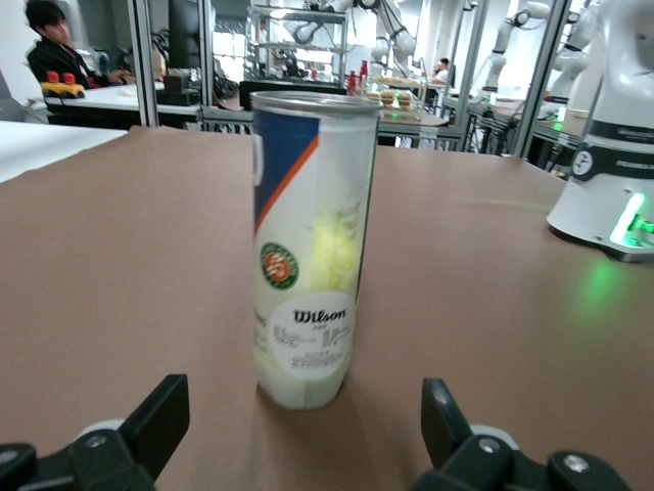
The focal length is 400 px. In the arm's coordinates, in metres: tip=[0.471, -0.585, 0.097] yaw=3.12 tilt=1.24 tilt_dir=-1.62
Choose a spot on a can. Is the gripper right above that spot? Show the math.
Can: at (310, 236)
Going straight down, the gripper lands: below the image
Offset right in the image ≈ -0.003 m
Offset up in the image ≈ 0.075 m
Image right, in the arm's axes = (cos(yaw), sin(yaw)) = (cos(3.12), sin(3.12)) = (-1.000, 0.022)
Image up, in the arm's axes = (-sin(yaw), cos(yaw)) = (-0.022, -1.000)
Move = offset right × image right + offset up × image up = -0.003 × (-1.000, 0.022) + 0.075 × (-0.022, -1.000) = (0.001, -0.075) m
Goal = tip + move = (0.471, -0.585) + (0.001, -0.075) = (0.472, -0.660) m
Distance to move = √(0.001² + (-0.075)²) = 0.075 m
Lined up (within 0.02 m)? 0.075 ≥ 0.02, so no
